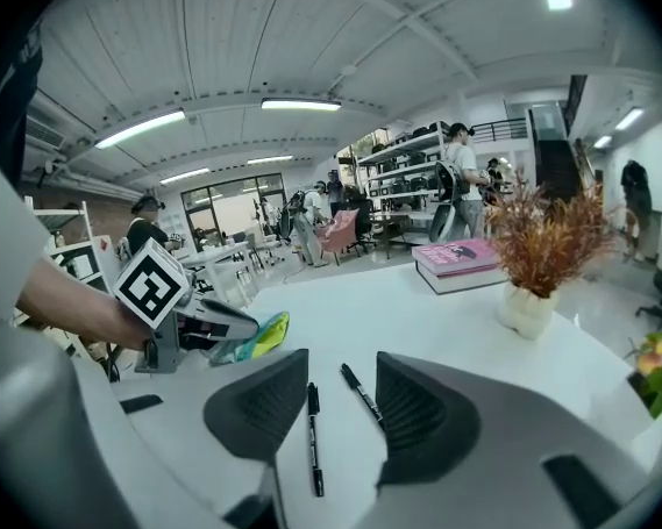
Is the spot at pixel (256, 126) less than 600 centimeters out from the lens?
Yes

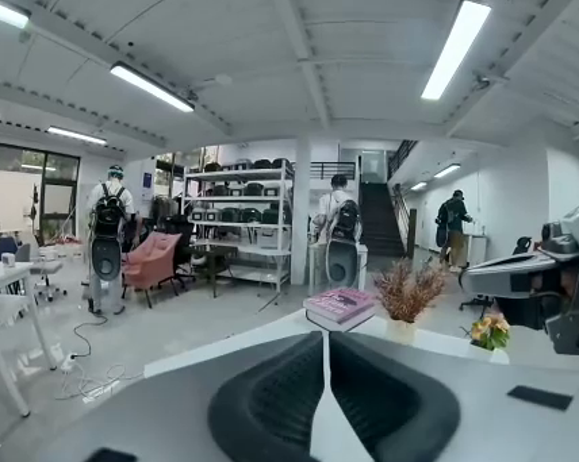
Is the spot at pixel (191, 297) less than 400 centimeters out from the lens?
Yes

